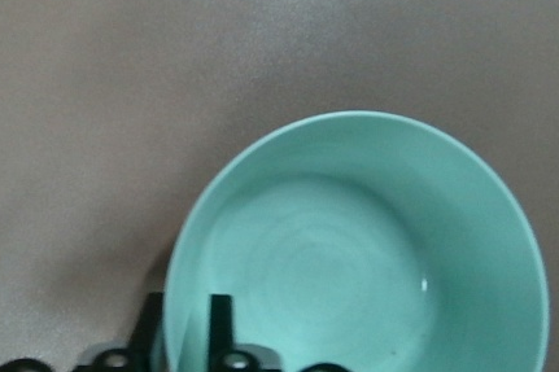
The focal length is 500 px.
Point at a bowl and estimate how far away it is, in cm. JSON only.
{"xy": [370, 249], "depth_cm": 19.0}
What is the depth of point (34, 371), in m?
0.112
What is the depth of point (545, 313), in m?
0.146
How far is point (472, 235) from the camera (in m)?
0.164
